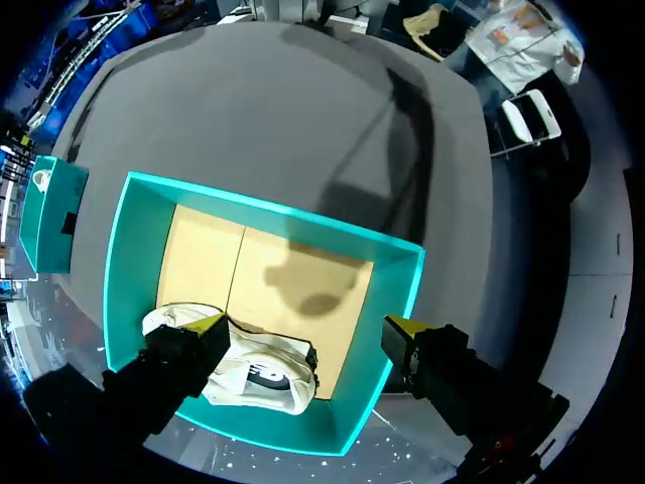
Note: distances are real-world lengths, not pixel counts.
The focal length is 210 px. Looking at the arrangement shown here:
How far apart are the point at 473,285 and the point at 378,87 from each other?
48.2 cm

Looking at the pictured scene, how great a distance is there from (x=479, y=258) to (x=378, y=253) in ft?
0.96

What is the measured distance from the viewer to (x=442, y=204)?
36.2 cm

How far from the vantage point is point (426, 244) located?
0.35m

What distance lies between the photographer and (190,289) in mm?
312

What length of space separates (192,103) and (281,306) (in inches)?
18.33

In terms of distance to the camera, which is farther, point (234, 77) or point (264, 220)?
point (234, 77)

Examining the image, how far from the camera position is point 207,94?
34.6 cm

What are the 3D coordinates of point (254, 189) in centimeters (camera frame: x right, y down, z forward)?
(-10.2, -8.7, 33.8)

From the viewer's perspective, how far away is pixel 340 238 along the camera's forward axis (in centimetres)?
23.6

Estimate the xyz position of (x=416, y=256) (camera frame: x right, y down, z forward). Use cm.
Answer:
(10.7, 1.6, 20.9)

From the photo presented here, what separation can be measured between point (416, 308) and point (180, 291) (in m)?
0.42

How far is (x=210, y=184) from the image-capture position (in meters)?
0.33

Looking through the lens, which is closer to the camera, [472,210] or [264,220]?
[264,220]

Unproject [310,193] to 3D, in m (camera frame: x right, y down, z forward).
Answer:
(-0.008, -0.079, 0.345)

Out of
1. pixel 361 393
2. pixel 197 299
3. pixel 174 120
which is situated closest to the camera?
pixel 361 393

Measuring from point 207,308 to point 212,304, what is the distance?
1.5cm

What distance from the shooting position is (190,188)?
7.61 inches

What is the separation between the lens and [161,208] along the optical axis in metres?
0.28

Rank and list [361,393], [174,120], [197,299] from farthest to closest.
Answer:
1. [174,120]
2. [197,299]
3. [361,393]

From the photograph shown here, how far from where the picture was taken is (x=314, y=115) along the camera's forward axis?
357 millimetres

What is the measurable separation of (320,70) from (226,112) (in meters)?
0.23

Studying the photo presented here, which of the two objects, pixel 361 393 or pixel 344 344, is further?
pixel 344 344
